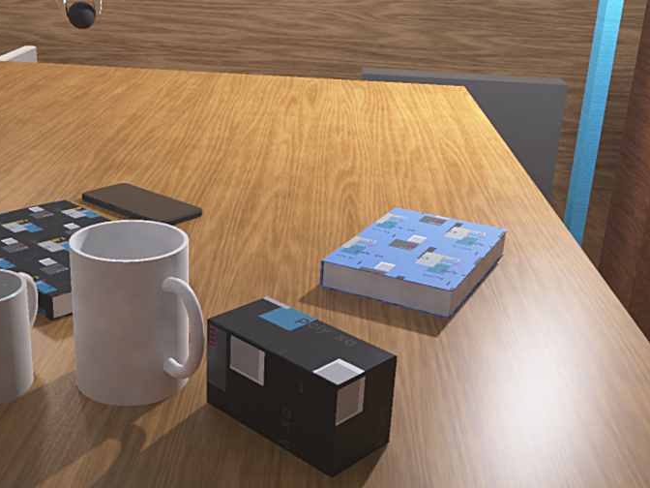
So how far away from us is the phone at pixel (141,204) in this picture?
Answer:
1036 millimeters
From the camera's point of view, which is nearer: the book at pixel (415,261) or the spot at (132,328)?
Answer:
the spot at (132,328)
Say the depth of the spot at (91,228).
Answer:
653 millimeters
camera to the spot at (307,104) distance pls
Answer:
1677 millimeters
